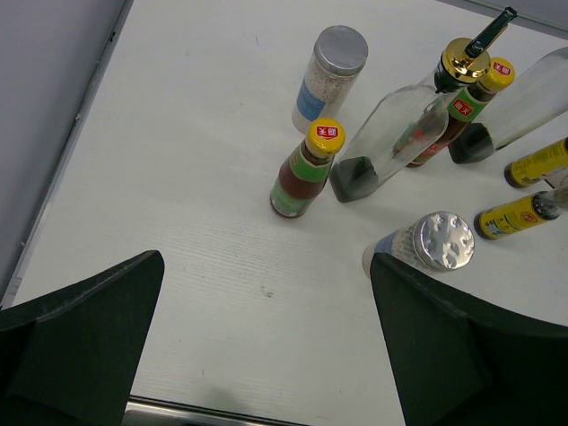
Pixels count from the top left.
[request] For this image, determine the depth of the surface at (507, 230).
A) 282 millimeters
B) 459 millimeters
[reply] B
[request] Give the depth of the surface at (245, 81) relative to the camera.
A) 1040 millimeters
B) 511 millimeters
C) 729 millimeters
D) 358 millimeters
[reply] B
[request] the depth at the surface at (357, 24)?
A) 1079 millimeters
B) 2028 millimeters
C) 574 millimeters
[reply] C
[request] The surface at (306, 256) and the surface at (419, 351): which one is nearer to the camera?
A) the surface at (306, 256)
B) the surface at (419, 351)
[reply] B
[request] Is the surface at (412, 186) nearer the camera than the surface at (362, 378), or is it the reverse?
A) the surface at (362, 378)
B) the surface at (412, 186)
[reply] A
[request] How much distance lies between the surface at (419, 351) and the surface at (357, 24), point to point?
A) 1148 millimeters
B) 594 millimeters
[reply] B
